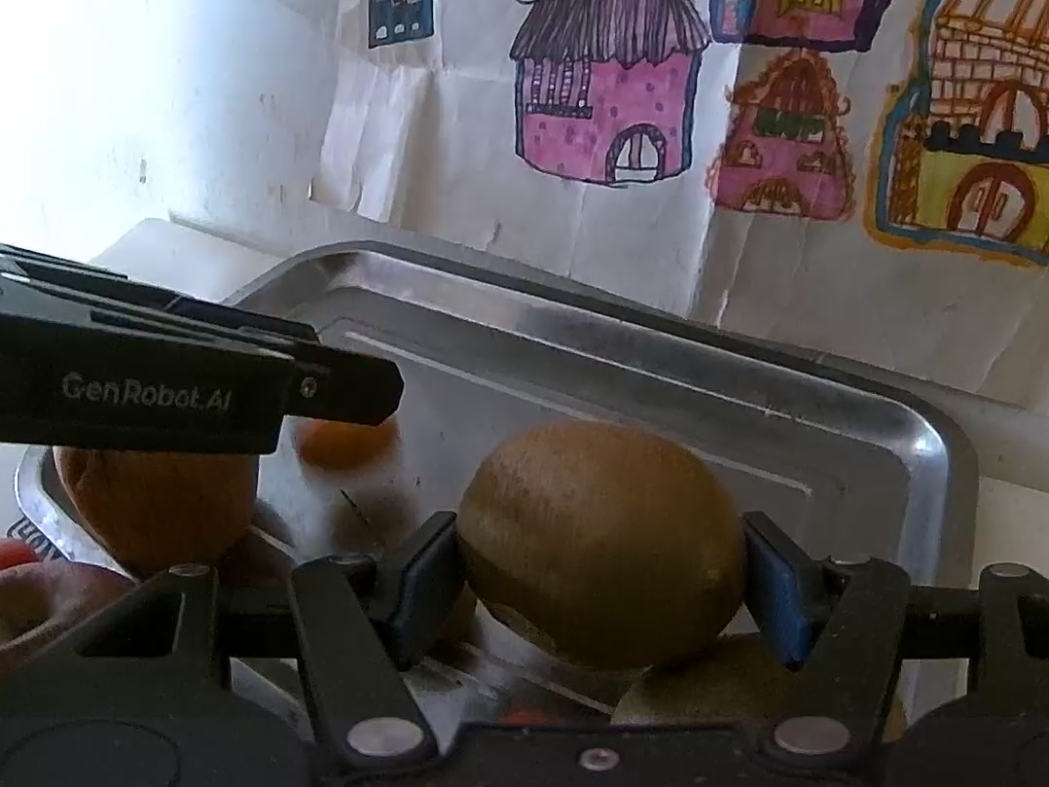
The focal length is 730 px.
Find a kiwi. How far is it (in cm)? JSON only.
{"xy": [599, 540], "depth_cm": 11.5}
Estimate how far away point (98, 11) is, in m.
0.364
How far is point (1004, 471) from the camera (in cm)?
24.8
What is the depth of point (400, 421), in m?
0.261
